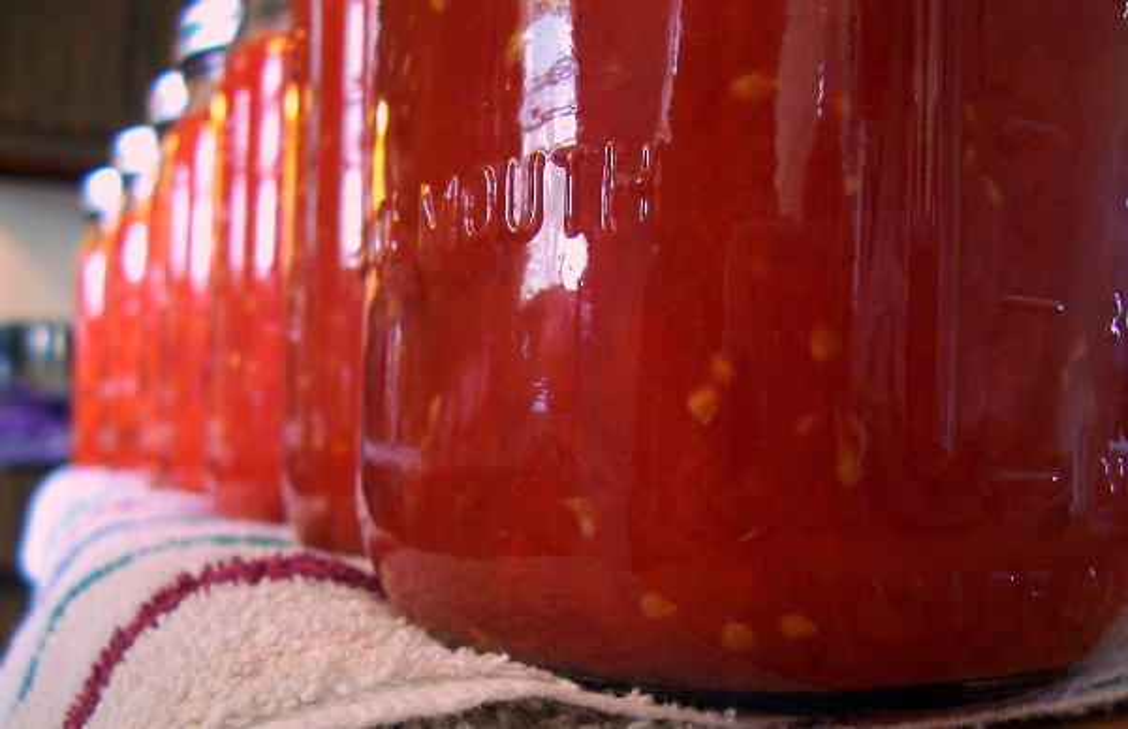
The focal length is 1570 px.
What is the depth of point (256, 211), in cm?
48.3
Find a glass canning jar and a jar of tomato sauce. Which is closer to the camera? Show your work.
Glass canning jar: pixel (128, 297), depth: about 77.8 cm
Jar of tomato sauce: pixel (158, 273), depth: about 69.2 cm
Depths: 69.2 < 77.8
Closer: jar of tomato sauce
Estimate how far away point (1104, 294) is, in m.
0.325
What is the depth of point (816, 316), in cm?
30.8
